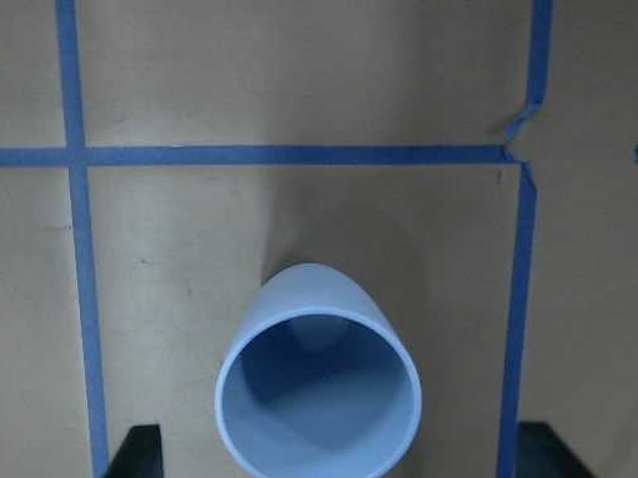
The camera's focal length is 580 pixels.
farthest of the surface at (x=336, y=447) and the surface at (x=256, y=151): the surface at (x=256, y=151)
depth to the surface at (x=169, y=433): 34 centimeters
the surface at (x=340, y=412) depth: 28 centimeters
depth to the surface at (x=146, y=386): 33 centimeters
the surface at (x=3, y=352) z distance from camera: 32 centimeters
